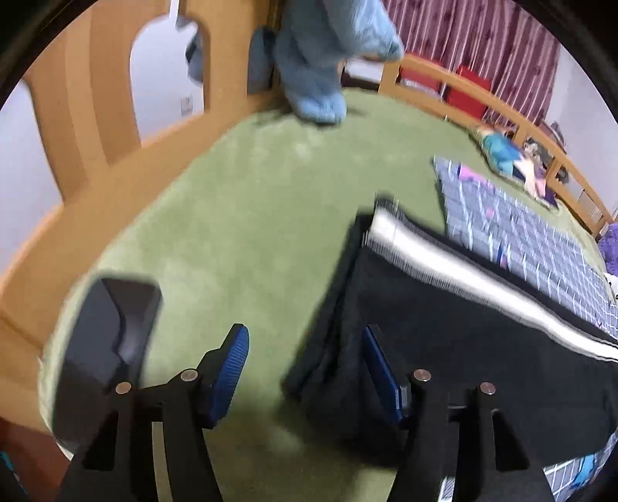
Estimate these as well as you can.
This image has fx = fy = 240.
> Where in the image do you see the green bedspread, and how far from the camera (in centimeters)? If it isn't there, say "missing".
x=251, y=193, 24 cm
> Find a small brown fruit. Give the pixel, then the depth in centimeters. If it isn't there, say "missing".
missing
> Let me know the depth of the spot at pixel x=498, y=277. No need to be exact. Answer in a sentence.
Relative to the camera, the spot at pixel x=498, y=277 sits at a depth of 21 cm.
